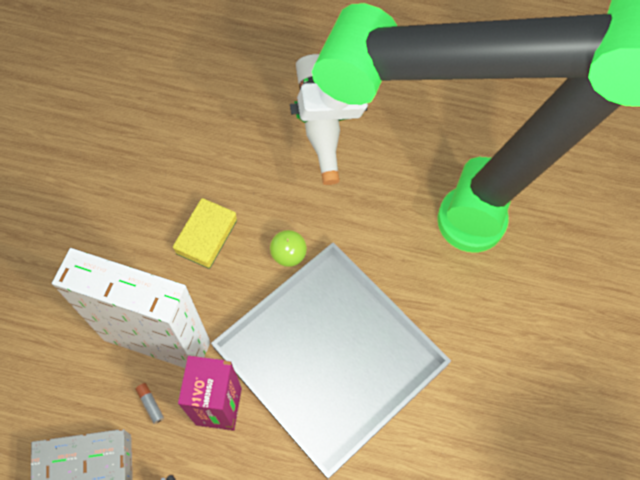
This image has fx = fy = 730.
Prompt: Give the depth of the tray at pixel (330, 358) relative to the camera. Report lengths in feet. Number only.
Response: 4.2

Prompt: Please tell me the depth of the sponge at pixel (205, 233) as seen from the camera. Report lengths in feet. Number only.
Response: 4.4

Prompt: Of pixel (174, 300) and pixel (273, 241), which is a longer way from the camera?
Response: pixel (273, 241)

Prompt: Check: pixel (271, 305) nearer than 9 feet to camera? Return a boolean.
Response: true

